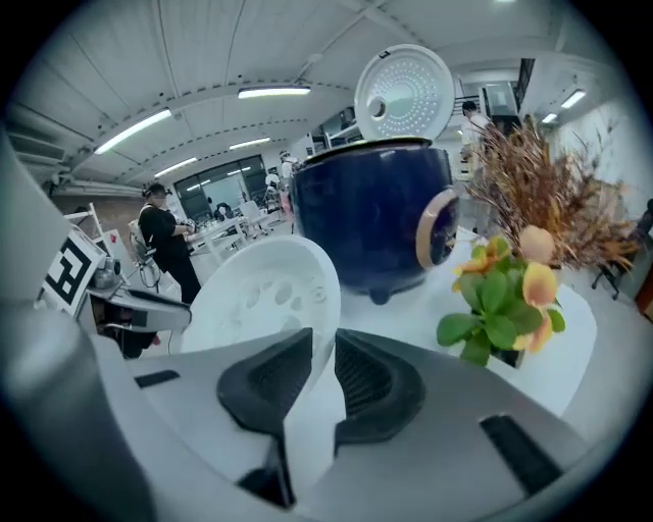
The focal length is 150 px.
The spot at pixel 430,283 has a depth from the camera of 0.244 m.
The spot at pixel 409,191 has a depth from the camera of 0.141 m.
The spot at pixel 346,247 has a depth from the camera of 0.190 m.
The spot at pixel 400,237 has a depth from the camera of 0.163 m.
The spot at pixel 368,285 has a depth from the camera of 0.213 m.
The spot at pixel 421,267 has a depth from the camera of 0.186 m.
